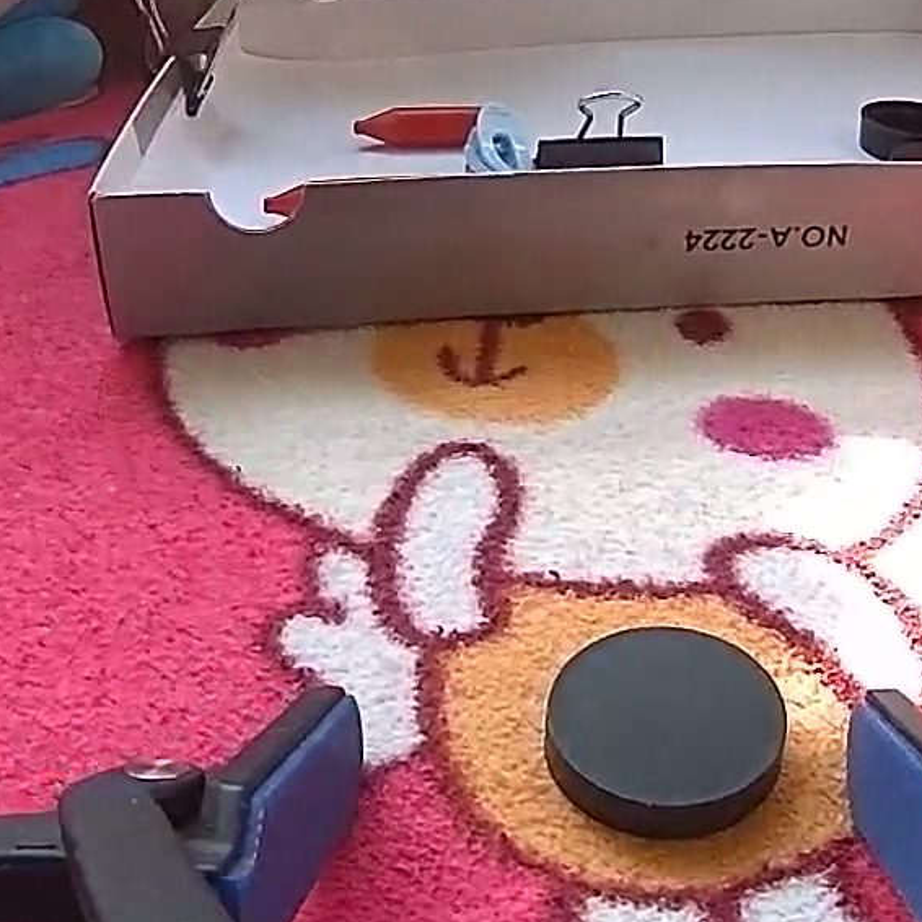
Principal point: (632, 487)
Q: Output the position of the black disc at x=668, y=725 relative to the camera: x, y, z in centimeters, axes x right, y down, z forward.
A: (0.8, 4.2, 16.1)
